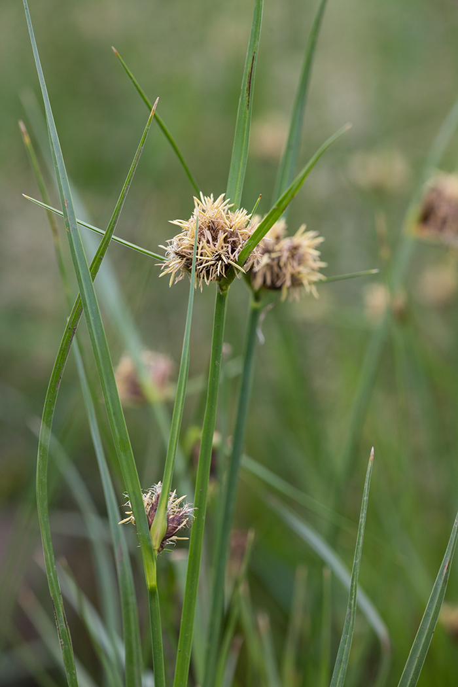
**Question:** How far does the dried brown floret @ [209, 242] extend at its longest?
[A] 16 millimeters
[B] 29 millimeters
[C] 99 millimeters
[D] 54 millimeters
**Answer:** [B] 29 millimeters

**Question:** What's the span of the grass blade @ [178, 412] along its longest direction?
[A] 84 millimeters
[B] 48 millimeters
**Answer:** [A] 84 millimeters

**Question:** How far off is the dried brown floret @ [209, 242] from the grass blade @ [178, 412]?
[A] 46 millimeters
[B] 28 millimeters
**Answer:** [A] 46 millimeters

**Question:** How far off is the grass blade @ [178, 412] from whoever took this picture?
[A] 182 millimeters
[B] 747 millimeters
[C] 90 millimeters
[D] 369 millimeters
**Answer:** [A] 182 millimeters

